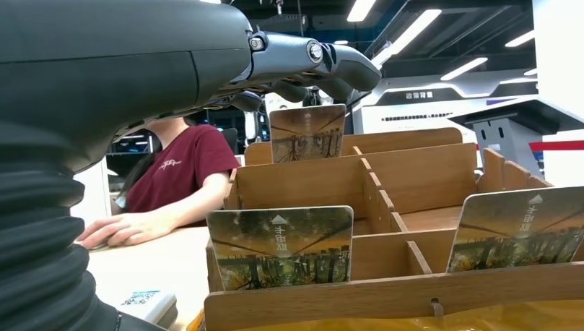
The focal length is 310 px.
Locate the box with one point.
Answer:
(419,175)

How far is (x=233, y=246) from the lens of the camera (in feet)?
0.360

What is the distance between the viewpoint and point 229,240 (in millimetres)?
108

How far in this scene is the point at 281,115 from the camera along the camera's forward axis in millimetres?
193

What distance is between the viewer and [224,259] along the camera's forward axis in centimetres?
11.2

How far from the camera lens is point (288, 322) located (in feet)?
0.374
